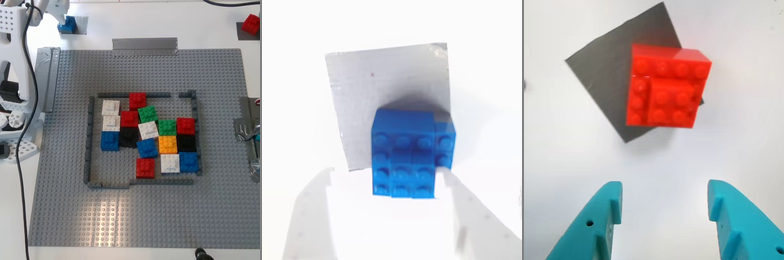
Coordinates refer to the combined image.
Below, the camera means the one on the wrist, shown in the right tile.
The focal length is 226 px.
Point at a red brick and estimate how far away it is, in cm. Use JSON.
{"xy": [667, 85], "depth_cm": 8.1}
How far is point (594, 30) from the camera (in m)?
0.092
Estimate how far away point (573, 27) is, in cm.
9.1
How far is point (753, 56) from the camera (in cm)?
10.2
